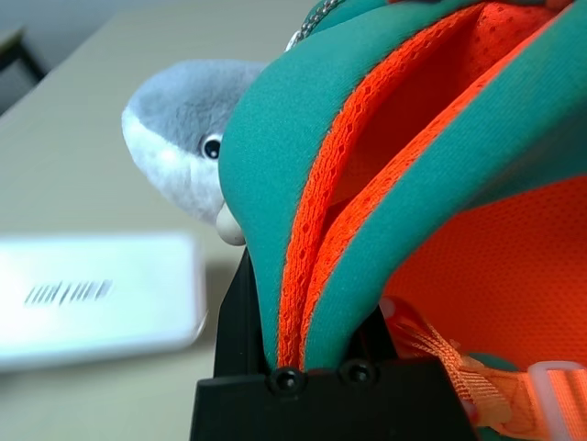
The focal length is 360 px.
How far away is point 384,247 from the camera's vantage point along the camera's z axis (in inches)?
2.45

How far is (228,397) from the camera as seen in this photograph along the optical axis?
6.5 cm

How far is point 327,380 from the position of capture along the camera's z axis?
6.7 centimetres

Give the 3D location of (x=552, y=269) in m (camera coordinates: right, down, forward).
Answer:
(0.096, 0.018, 0.130)

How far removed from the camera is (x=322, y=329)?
7.2 cm

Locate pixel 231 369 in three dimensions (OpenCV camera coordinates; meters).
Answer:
(-0.012, 0.031, 0.075)

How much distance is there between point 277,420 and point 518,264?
115mm

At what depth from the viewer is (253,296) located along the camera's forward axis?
0.086 metres

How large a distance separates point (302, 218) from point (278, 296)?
1.7cm

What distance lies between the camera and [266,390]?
0.067 metres

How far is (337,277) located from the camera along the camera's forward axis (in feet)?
0.221

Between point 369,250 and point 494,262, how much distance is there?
3.87 inches

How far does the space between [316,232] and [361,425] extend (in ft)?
0.112

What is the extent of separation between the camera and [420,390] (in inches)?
2.47

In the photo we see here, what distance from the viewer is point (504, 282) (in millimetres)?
138

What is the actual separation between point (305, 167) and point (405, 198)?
0.019m

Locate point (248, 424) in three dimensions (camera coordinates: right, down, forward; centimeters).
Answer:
(-0.7, 3.5, 6.1)
